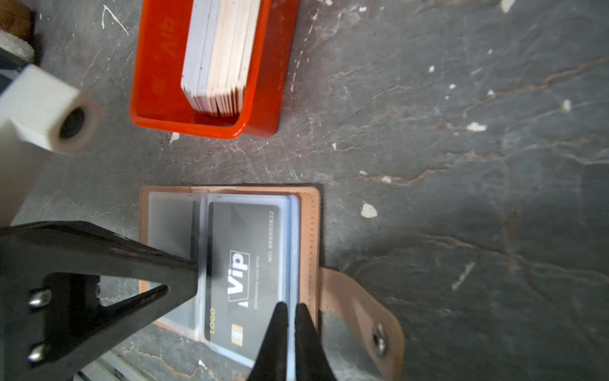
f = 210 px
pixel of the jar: No jar in view
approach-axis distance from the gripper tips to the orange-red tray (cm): 10
